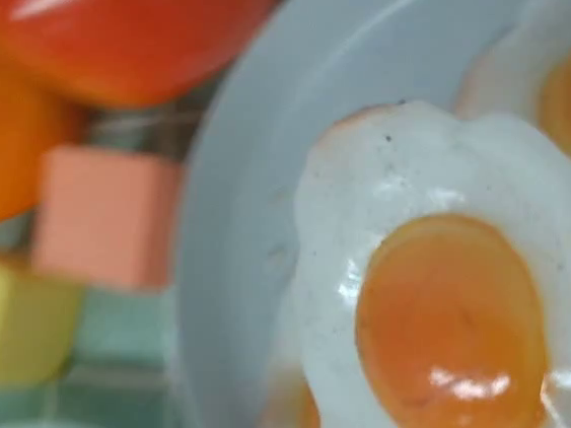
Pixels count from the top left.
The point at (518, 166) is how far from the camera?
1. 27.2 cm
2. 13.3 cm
2. 13.3 cm

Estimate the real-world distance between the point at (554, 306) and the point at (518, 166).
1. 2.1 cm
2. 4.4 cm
1. 2.1 cm

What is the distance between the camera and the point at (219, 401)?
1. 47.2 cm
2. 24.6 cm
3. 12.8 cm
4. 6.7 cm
2. 24.6 cm

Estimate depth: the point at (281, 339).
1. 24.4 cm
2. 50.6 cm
1. 24.4 cm

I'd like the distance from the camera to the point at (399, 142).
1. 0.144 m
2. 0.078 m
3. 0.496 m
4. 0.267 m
1. 0.144 m

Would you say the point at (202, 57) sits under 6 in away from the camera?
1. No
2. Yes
1. No

